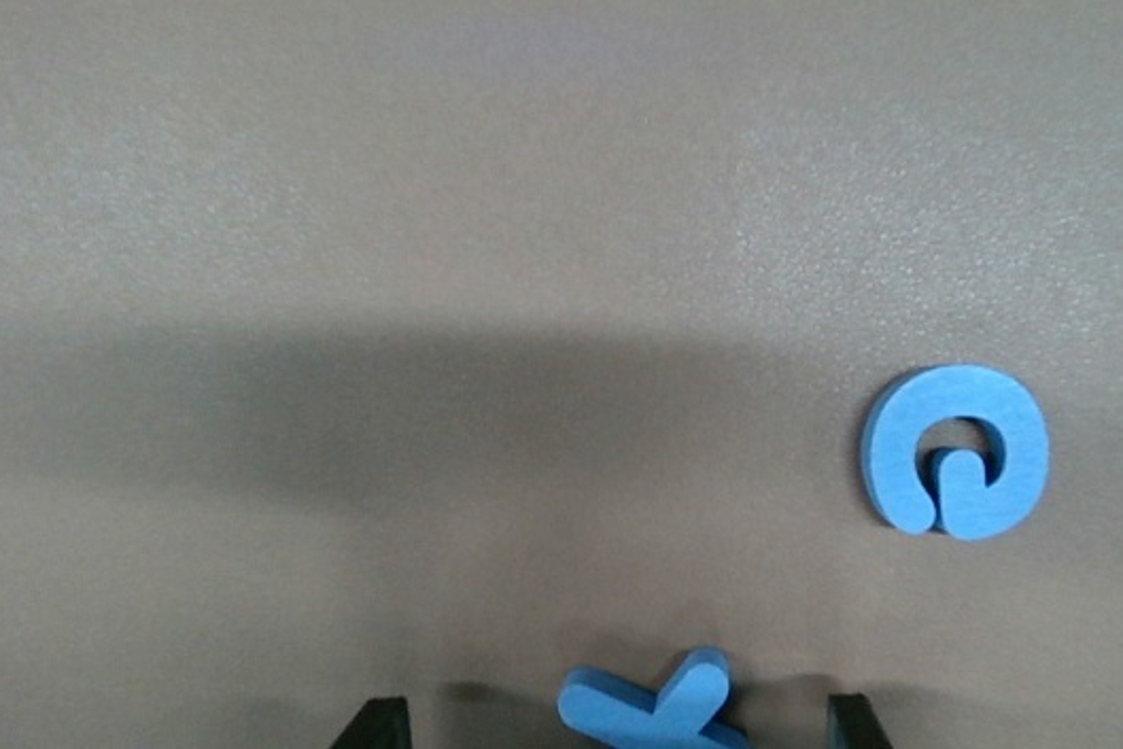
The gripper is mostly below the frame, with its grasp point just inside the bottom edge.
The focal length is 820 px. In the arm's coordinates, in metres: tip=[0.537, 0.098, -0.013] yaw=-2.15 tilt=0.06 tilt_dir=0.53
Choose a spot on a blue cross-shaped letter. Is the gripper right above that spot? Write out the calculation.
Blue cross-shaped letter: at (661, 735)
Where the gripper would land: (619, 720)
Error right in the image: about 0.009 m
Error up in the image: about 0.005 m
Image right, in the arm's axes = (cos(yaw), sin(yaw)) = (cos(-2.15), sin(-2.15)) = (-0.547, -0.837)
Image up, in the arm's axes = (-sin(yaw), cos(yaw)) = (0.837, -0.547)
Move = error right * image right + error up * image up = 0.009 * (-0.547, -0.837) + 0.005 * (0.837, -0.547) = (-0.001, -0.010) m
New position = tip + move = (0.537, 0.098) + (-0.001, -0.010) = (0.536, 0.088) m
Distance to move = sqrt((-0.001)^2 + (-0.010)^2) = 0.010 m
Lined up (within 0.02 m)? 0.010 < 0.02, so yes
